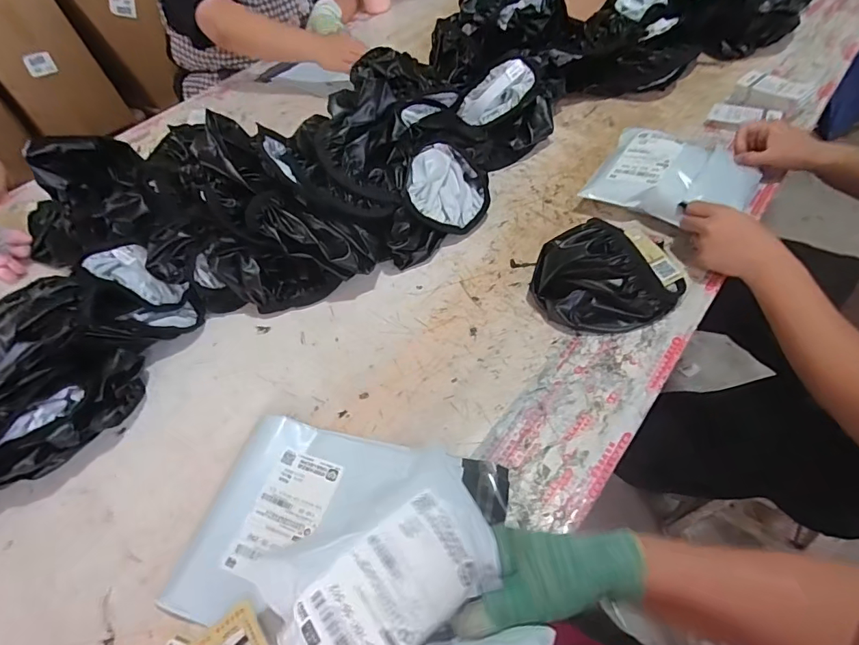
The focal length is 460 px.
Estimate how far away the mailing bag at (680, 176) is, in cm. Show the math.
Edges: (604, 162), (750, 206)
Actual size ≈ 24.5 cm
Size in the image = sqrt((750 - 604)^2 + (206 - 162)^2) = 152 px
Distance from the camera = focal length * actual size / size in the image = 460 * 24.5 / 152 = 74.1 cm
